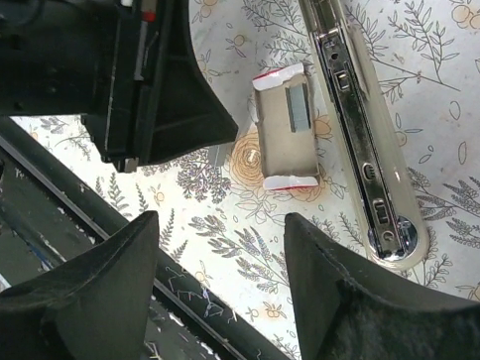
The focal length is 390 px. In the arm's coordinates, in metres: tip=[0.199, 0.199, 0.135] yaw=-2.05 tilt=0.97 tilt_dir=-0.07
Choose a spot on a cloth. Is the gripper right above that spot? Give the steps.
Cloth: pixel (442, 2)
Spot straight below the gripper: (318, 198)
Offset right in the picture ≈ 0.074 m
Offset up in the picture ≈ 0.116 m
Picture right, in the arm's axes = (cos(yaw), sin(yaw)) = (cos(-2.05), sin(-2.05)) = (-0.461, -0.887)
Picture up, in the arm's axes = (-sin(yaw), cos(yaw)) = (0.887, -0.461)
Move = offset right × picture right + offset up × picture up = 0.074 × (-0.461, -0.887) + 0.116 × (0.887, -0.461) = (0.069, -0.119) m
New position = tip + move = (0.199, 0.199) + (0.069, -0.119) = (0.268, 0.080) m
Distance to move = √(0.069² + (-0.119)²) = 0.138 m
Lined up (within 0.02 m)? 0.138 ≥ 0.02, so no
